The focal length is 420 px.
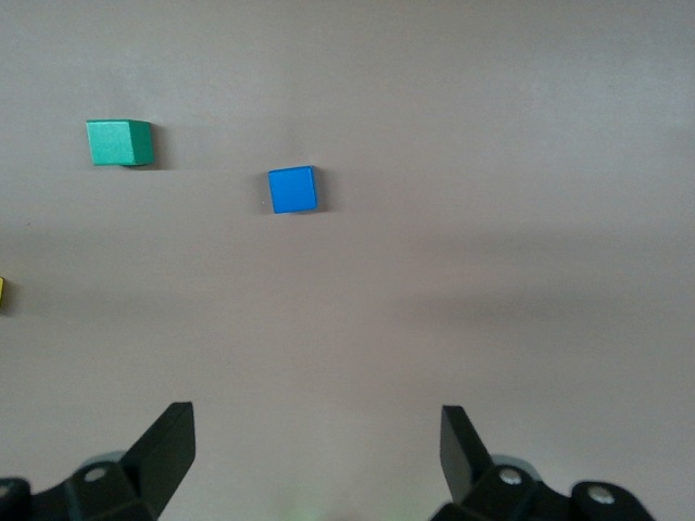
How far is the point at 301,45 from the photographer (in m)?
0.489

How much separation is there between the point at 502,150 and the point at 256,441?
535 millimetres

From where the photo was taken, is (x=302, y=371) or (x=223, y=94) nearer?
(x=223, y=94)

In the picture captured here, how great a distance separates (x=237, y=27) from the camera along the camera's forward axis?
483 millimetres

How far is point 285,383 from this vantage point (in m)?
0.603

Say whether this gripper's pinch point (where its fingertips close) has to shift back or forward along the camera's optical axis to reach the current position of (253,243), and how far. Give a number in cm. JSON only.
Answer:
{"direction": "forward", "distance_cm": 38.6}

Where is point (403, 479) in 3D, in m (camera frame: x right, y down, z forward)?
(0.083, 0.337, 0.648)

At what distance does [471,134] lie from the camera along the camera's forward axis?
0.516m

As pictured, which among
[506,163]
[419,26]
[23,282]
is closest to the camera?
[419,26]

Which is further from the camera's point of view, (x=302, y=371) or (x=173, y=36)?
(x=302, y=371)

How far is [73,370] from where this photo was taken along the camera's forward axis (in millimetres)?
596

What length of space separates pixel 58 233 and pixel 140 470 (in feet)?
1.801

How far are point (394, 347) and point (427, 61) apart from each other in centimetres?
37.1

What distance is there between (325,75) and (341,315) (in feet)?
1.003

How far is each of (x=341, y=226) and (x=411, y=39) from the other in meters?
0.236

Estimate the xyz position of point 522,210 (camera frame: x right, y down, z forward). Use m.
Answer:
(0.223, -0.067, 0.541)

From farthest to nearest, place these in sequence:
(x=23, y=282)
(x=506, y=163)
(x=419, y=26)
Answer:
(x=23, y=282), (x=506, y=163), (x=419, y=26)

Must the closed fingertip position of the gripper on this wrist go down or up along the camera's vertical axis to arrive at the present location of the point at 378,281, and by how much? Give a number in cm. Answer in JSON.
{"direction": "up", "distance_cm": 3.4}

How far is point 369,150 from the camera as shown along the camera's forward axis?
521 millimetres

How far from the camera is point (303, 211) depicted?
0.539 meters

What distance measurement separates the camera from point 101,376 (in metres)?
0.599

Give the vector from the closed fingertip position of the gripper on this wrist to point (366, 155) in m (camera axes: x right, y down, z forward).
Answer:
(0.031, -0.192, 0.358)

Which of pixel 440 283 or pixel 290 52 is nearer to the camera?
pixel 290 52

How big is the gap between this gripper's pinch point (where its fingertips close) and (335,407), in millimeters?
475

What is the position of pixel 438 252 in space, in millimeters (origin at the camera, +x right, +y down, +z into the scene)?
(116, -13, 555)

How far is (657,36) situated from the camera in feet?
1.604

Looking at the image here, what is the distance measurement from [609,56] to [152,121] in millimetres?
554
